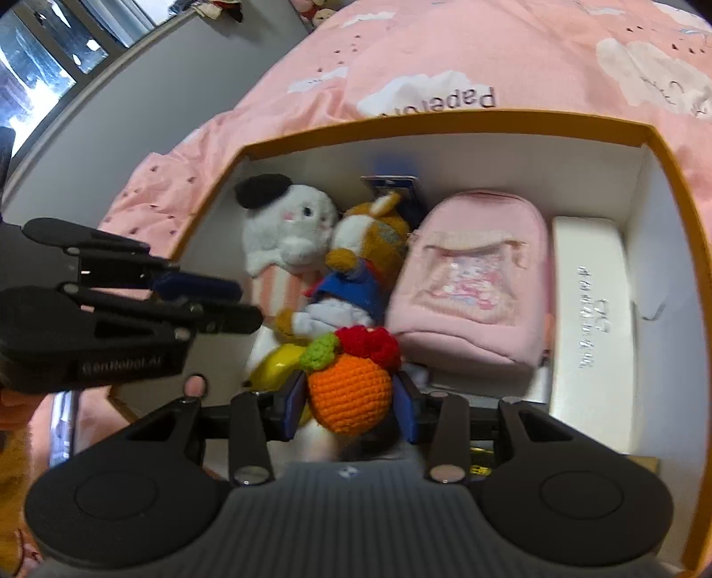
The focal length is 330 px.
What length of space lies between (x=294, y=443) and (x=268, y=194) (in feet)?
0.58

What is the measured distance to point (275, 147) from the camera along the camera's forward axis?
226 millimetres

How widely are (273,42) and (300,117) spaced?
1566 mm

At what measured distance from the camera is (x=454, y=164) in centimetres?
19.4

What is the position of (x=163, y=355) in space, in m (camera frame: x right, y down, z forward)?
(-0.071, 0.021, 0.111)

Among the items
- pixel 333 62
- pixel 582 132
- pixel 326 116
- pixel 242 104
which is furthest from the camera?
pixel 242 104

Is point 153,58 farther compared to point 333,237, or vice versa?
point 153,58

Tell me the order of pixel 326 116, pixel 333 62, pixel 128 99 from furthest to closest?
pixel 128 99
pixel 333 62
pixel 326 116

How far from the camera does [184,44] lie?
1033 millimetres

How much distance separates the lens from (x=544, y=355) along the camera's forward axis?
167mm

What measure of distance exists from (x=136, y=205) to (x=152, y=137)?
3.238 feet

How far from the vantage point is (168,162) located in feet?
1.53

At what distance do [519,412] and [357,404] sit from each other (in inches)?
2.50

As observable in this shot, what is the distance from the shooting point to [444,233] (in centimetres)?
19.3

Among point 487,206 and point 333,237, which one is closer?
point 487,206

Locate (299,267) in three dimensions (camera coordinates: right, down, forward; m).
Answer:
(-0.035, -0.022, 0.226)

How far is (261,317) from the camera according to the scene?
0.18 meters

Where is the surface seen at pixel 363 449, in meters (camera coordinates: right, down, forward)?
(0.008, 0.095, 0.194)

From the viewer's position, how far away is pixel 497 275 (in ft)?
0.55

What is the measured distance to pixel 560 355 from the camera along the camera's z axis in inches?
6.19

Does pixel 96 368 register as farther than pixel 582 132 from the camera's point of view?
No

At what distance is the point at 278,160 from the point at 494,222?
163 millimetres

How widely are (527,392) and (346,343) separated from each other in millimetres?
108
